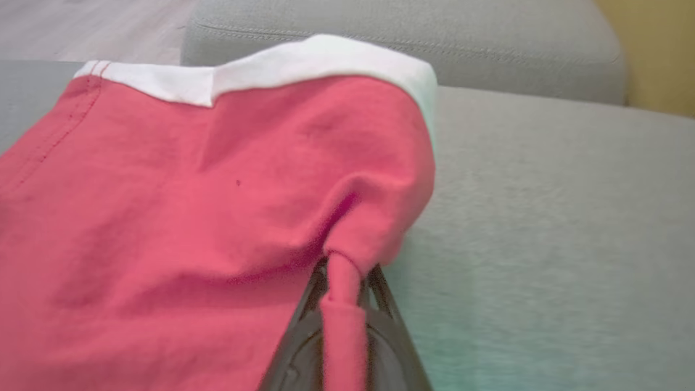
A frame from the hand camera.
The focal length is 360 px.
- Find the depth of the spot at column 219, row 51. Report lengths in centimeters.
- Looks like 44.9 centimeters.
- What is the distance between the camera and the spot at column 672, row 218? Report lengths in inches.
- I'd estimate 7.4 inches.
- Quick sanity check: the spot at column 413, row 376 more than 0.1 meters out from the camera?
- no
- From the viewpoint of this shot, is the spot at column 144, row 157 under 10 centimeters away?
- no
